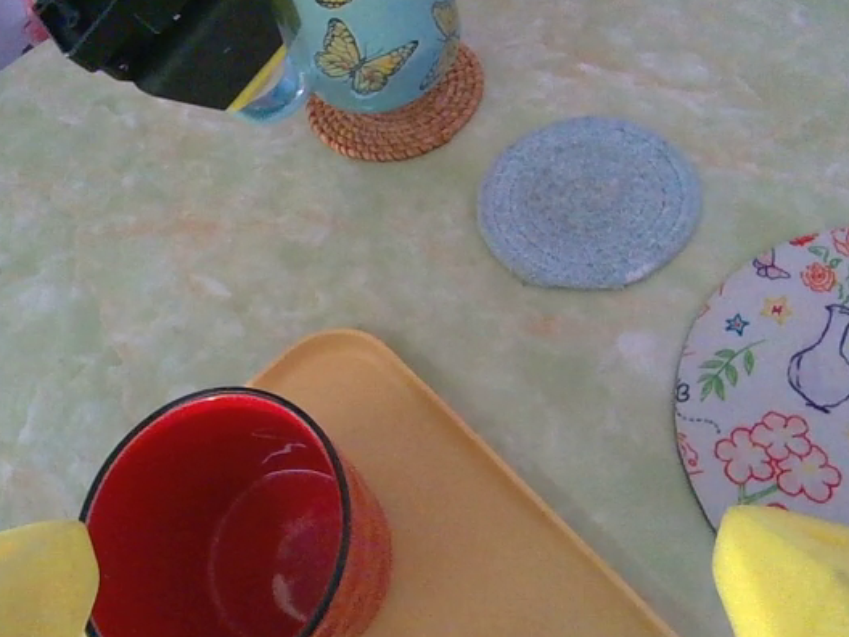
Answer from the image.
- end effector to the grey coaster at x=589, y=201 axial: 9 inches.
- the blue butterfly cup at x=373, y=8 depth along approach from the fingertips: 8 inches.
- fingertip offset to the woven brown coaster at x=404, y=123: Right: 0 inches; up: 0 inches; forward: 12 inches.
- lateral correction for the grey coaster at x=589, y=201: Right.
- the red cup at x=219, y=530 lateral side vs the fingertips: Left.
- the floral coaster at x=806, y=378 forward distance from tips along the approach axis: 6 inches.
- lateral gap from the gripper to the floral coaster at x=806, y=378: Right: 7 inches.
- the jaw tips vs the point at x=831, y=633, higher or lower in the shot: Higher.
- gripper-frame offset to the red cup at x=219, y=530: Left: 3 inches; down: 5 inches; forward: 5 inches.
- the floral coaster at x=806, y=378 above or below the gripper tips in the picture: Above.
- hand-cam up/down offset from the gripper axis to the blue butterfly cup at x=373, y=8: Up: 3 inches.
